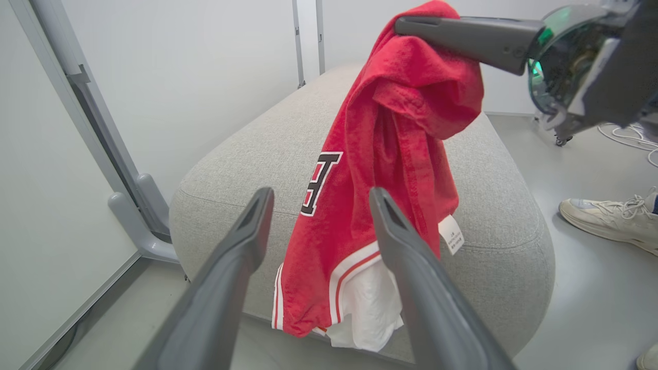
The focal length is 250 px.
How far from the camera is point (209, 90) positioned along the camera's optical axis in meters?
0.777

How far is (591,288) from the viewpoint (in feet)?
1.731

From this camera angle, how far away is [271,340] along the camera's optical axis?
1.636ft

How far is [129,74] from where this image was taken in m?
0.542

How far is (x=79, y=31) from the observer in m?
0.439

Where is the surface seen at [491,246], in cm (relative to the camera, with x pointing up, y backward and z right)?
(-7.4, -25.8, 16.9)

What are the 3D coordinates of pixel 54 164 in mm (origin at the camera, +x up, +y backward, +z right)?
(22, -428, -497)

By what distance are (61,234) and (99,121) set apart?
23.1 cm

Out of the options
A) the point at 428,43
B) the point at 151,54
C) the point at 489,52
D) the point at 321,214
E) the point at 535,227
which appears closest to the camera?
the point at 489,52

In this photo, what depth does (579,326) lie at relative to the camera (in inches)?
18.24

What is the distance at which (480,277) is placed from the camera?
25.6 cm

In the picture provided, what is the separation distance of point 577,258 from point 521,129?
2.555 ft

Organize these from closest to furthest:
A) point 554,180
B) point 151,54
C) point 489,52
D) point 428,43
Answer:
1. point 489,52
2. point 428,43
3. point 151,54
4. point 554,180

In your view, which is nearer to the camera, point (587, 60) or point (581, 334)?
point (587, 60)

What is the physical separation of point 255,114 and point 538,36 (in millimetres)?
1022

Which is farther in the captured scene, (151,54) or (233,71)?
(233,71)

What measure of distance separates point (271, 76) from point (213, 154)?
77.4 centimetres

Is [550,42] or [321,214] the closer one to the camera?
[550,42]

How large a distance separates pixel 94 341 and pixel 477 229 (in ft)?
2.480

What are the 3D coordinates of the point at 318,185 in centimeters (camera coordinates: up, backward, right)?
(-0.7, -20.7, -0.9)

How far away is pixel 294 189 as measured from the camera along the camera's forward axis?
1.096 feet

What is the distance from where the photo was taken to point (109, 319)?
0.537m

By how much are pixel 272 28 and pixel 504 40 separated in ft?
3.751
